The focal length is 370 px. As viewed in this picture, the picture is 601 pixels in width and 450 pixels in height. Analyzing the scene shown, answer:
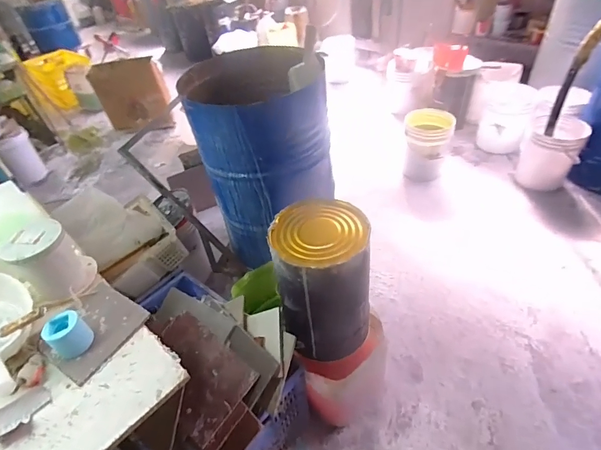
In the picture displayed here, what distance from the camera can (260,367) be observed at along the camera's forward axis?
1.048 meters

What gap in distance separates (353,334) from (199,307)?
0.532 m

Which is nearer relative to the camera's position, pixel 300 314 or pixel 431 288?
pixel 300 314

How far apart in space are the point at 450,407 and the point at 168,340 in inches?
42.53

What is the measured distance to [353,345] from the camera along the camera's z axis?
3.864 ft

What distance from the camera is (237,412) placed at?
99.0cm

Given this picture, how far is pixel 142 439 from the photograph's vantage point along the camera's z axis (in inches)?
42.11

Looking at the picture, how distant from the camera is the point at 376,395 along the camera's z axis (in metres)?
1.440

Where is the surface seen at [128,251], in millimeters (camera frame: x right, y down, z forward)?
(-705, 108, 1497)

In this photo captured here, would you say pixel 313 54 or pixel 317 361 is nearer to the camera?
pixel 317 361

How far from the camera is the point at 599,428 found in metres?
1.225

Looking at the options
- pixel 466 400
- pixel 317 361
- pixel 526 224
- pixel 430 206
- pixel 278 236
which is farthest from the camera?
pixel 430 206

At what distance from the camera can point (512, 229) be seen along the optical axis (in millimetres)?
2207

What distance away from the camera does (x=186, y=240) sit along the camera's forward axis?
1.856 meters

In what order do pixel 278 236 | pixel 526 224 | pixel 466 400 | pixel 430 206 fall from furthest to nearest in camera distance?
pixel 430 206 → pixel 526 224 → pixel 466 400 → pixel 278 236

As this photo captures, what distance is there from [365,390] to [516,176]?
1.839 m

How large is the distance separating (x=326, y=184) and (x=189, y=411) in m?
1.014

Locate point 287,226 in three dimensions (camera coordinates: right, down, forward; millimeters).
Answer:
(-36, 5, 1014)

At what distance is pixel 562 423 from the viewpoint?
130.7cm

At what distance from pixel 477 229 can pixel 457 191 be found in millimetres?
284

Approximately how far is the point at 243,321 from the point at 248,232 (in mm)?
489

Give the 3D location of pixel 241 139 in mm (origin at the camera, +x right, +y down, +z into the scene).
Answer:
(-202, -296, 1259)

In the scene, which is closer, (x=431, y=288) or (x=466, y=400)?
(x=466, y=400)
